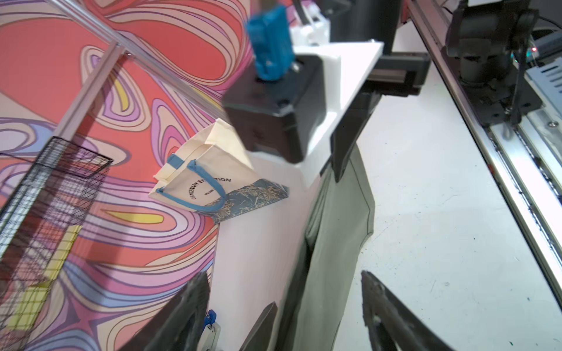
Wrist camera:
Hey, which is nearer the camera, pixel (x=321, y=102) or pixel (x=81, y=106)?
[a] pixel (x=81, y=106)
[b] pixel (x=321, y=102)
[b]
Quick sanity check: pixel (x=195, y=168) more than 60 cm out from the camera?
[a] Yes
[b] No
[b]
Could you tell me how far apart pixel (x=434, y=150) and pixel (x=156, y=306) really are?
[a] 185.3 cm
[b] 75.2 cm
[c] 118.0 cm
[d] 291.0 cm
[b]
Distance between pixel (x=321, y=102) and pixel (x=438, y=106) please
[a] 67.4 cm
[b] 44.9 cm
[b]
